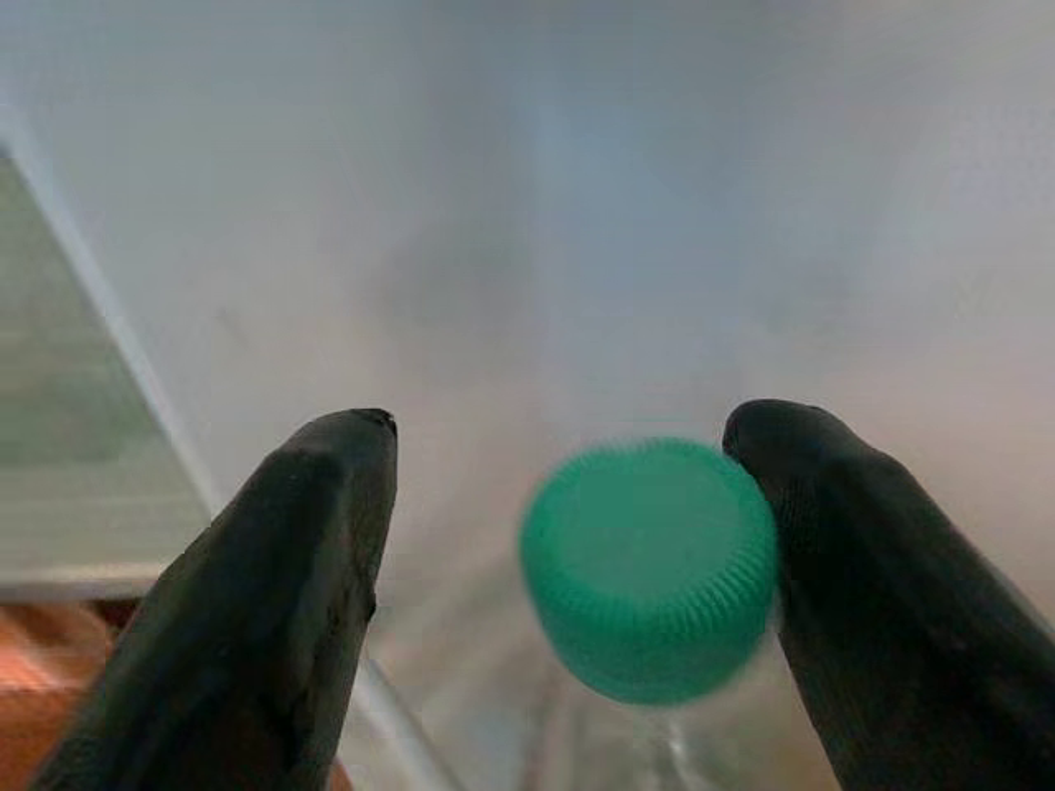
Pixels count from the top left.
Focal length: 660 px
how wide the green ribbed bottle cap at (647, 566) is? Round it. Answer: approximately 3 centimetres
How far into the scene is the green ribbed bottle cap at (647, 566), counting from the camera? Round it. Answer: approximately 8 centimetres
